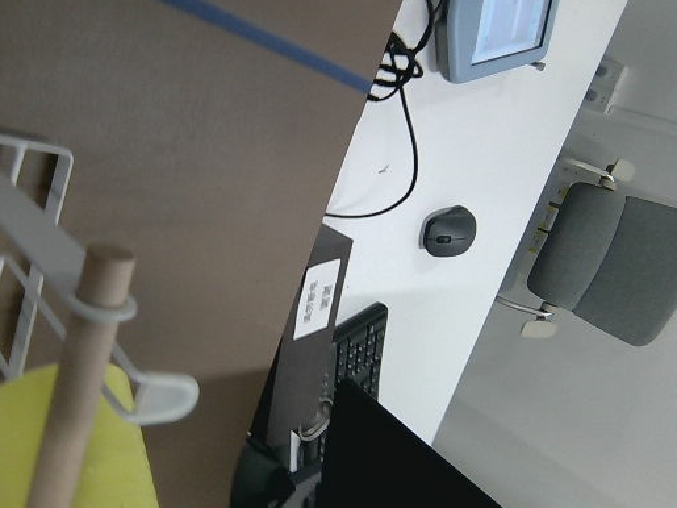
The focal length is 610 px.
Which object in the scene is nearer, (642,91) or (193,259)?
(193,259)

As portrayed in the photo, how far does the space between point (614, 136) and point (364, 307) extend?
1.729 metres

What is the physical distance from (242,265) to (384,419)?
0.195 m

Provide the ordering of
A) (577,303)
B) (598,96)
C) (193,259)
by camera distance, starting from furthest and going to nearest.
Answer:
(598,96)
(577,303)
(193,259)

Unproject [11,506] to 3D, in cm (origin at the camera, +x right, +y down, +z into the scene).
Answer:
(-12.6, 9.7, 23.0)

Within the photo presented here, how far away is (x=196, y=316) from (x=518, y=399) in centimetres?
220.0

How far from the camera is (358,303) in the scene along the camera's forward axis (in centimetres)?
80.0

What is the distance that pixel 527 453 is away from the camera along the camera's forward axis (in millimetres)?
2378

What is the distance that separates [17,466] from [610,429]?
2.321 m

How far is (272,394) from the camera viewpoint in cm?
62.0

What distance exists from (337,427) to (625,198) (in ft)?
5.525

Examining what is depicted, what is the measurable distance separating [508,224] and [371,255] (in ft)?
1.194

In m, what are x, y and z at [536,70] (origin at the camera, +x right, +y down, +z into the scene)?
(0.284, -0.264, 0.884)

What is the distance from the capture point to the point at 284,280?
0.500 metres

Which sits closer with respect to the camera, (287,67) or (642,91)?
(287,67)

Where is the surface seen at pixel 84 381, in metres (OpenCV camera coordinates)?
(-0.072, 0.036, 0.171)

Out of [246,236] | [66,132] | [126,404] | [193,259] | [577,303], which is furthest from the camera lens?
[577,303]

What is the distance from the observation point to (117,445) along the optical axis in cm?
25.5

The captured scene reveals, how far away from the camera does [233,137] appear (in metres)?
0.398

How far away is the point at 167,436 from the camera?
473 millimetres

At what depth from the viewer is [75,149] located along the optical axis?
1.056 feet

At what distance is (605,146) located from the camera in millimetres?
2205

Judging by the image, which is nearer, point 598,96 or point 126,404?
point 126,404
